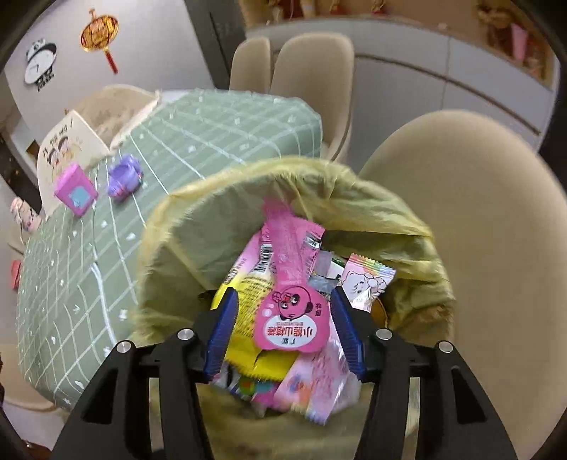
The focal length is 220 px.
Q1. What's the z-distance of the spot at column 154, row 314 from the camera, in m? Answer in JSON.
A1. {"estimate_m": 0.11}

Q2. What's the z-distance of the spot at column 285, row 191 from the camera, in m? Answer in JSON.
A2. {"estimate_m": 0.19}

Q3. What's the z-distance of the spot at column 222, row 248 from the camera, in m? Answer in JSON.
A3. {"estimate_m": 0.18}

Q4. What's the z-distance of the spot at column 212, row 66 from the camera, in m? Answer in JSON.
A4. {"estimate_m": 1.54}

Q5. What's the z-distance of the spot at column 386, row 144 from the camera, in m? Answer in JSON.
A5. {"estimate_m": 0.21}

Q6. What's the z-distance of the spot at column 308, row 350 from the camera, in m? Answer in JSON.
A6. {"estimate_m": 0.11}

